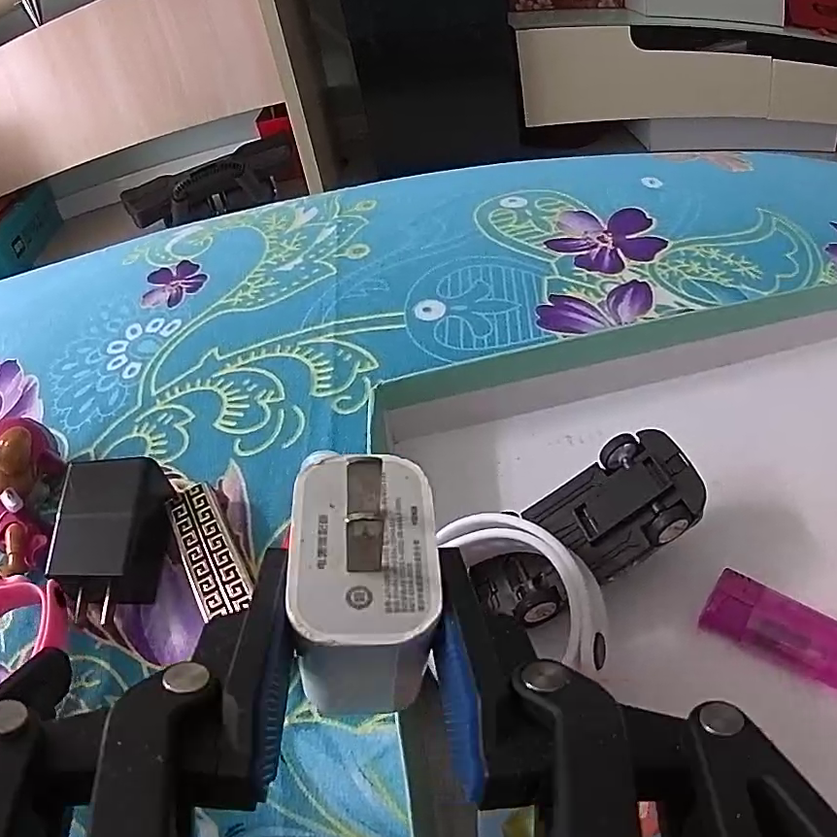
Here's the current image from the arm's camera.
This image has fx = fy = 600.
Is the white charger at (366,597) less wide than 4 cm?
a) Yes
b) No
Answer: a) Yes
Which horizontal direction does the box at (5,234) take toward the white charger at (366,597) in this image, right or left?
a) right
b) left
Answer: a) right
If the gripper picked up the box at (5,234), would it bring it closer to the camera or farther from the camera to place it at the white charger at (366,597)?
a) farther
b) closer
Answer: b) closer
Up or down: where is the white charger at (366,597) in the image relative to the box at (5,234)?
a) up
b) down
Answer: b) down
